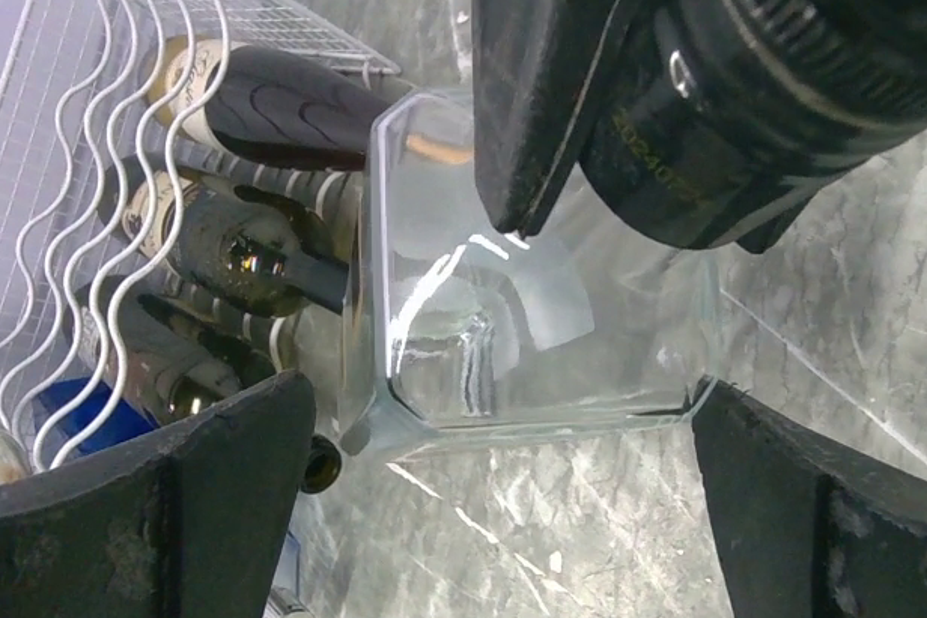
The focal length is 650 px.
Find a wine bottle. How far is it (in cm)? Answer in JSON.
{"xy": [240, 254], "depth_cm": 37.1}
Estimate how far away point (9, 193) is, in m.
0.44
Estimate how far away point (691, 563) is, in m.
0.26
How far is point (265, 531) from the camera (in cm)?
12.1
